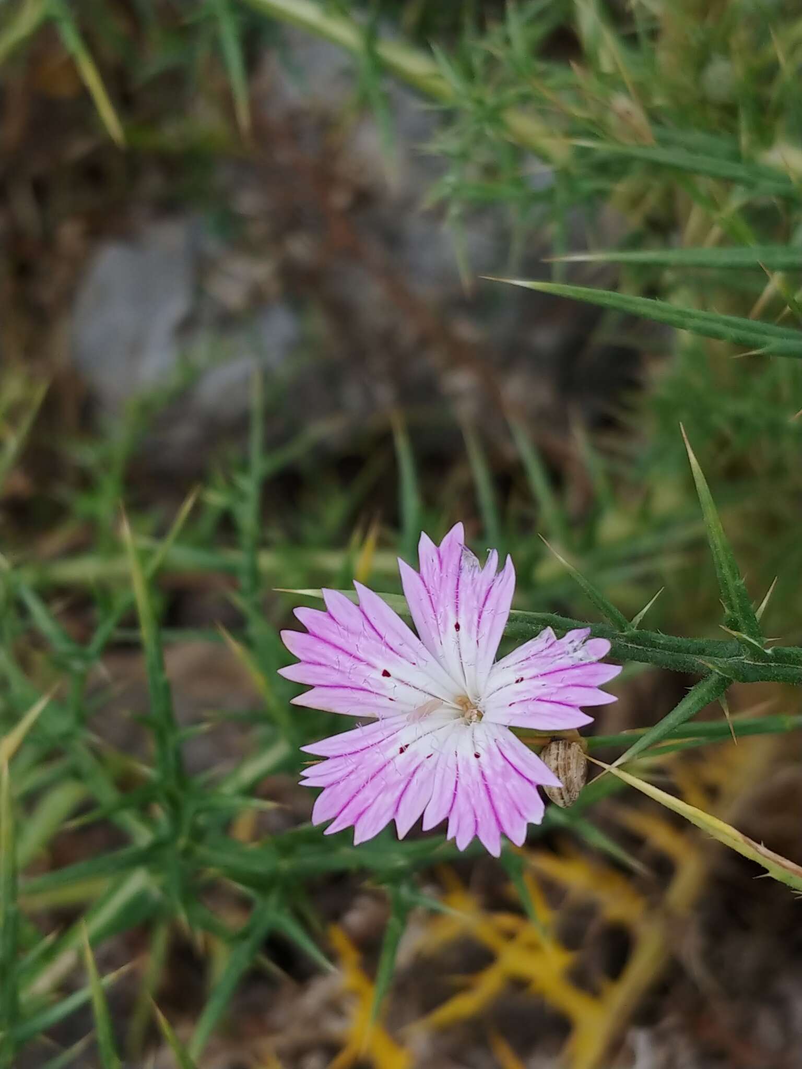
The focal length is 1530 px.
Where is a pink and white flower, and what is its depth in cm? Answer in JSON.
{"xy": [438, 700], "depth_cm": 12.3}
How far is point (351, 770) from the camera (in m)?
0.12
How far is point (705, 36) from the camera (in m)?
0.16
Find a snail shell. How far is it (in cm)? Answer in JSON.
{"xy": [565, 770], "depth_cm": 11.3}
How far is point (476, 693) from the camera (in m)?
0.12
